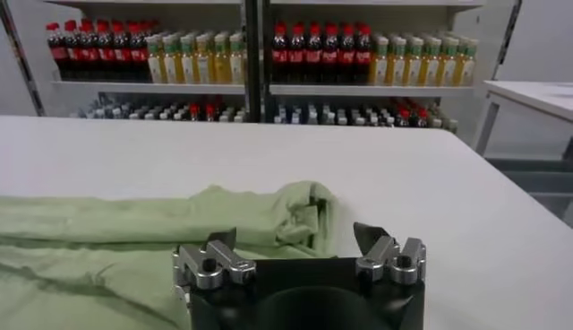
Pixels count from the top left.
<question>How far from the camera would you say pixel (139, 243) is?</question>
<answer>approx. 31.5 centimetres</answer>
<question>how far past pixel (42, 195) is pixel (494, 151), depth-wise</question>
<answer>approx. 171.4 centimetres</answer>
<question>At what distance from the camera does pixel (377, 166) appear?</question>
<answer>approx. 48.1 centimetres</answer>
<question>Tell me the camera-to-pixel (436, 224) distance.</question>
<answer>approx. 35.2 centimetres</answer>
